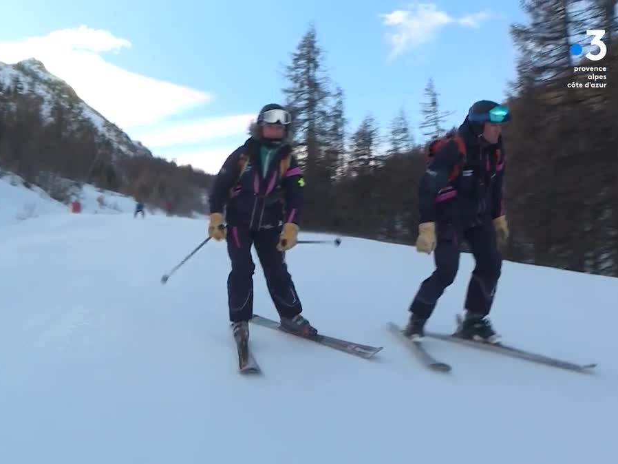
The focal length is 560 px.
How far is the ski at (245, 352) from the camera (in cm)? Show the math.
Opposite edges: (238, 324), (251, 374)
Real size ≈ 32.6 cm
Apparent size = sqrt((251 - 238)^2 + (374 - 324)^2) = 52 px
Distance from the camera = focal length * real size / apparent size = 560 * 32.6 / 52 = 351.1 cm
